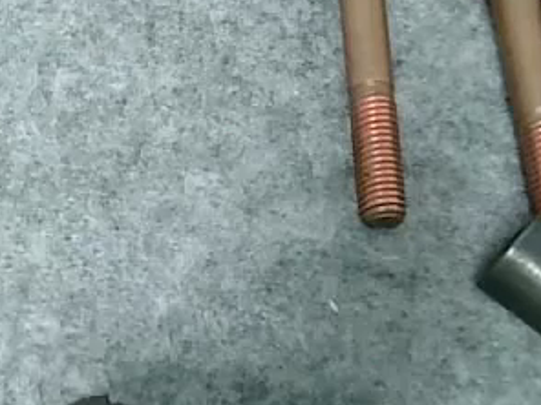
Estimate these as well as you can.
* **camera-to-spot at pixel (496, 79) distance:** 19.7 centimeters
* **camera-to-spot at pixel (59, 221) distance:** 17.2 centimeters
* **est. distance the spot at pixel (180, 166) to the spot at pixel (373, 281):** 4.8 centimeters
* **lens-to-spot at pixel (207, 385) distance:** 16.1 centimeters
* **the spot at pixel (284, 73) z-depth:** 19.2 centimeters
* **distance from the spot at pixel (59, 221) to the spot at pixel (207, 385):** 4.7 centimeters
